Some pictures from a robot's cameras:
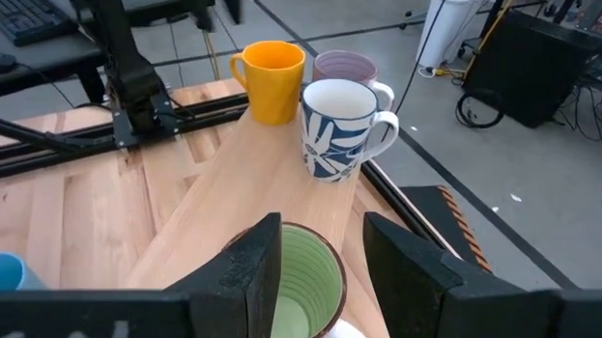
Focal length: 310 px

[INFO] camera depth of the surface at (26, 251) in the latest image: 47 centimeters.
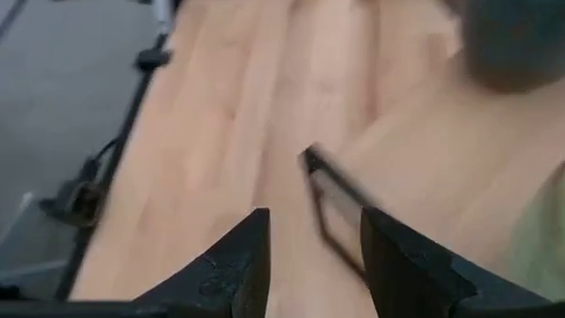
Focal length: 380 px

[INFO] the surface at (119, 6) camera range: 209 centimeters.
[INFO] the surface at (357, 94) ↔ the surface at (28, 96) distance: 199 centimeters.
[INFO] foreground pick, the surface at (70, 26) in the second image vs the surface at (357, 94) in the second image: The surface at (357, 94) in the second image.
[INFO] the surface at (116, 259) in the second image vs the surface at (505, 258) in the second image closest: The surface at (505, 258) in the second image.
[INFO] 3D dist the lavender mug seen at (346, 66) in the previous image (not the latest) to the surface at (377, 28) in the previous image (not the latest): 333 centimeters.
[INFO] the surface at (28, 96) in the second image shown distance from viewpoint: 190 centimeters.
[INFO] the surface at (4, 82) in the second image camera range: 198 centimeters.
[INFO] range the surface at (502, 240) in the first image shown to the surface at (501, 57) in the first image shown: 138 centimeters.
